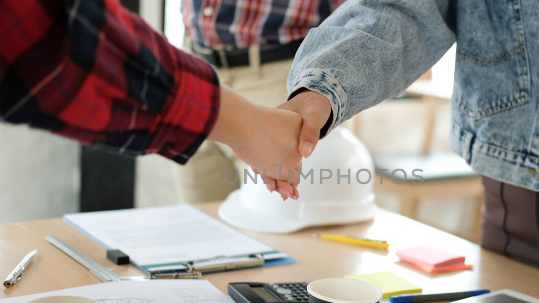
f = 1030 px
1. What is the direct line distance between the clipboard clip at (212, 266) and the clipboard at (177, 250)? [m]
0.08
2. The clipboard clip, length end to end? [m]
0.14
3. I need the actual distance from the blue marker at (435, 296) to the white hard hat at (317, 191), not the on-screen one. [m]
0.35
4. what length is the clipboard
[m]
0.31
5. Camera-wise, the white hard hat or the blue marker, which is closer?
blue marker
